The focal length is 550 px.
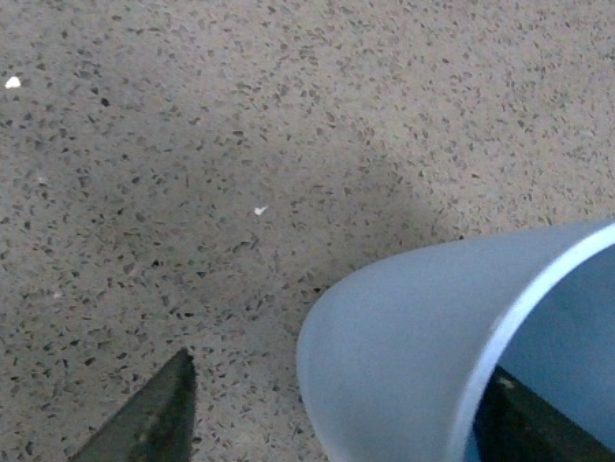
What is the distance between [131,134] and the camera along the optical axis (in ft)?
0.52

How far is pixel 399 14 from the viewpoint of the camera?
21.0cm

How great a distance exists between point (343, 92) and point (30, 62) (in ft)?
0.32

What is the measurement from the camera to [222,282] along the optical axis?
0.535 feet

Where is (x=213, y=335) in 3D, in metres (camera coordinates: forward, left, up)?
(0.159, 0.028, -0.031)

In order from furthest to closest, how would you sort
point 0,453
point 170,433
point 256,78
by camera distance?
point 256,78
point 0,453
point 170,433

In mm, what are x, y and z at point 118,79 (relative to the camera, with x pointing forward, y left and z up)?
(161, 56, 44)

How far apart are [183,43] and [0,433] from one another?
124mm

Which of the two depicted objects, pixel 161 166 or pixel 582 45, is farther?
pixel 582 45

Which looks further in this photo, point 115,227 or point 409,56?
point 409,56

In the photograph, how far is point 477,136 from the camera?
0.705 feet

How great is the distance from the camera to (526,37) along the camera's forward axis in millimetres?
236

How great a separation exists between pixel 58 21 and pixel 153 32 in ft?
0.09

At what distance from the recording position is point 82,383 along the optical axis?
142mm

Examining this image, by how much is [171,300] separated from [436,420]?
98 mm

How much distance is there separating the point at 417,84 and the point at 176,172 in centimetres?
9.8

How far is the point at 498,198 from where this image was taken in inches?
8.43

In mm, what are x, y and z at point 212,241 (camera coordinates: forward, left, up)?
(164, 29, -3)

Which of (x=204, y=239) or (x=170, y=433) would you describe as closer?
(x=170, y=433)

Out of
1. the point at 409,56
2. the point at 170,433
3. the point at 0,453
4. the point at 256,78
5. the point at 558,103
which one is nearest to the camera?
the point at 170,433

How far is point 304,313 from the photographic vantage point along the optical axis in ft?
0.56

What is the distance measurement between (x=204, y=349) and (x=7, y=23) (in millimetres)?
107

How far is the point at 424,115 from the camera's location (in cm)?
20.6
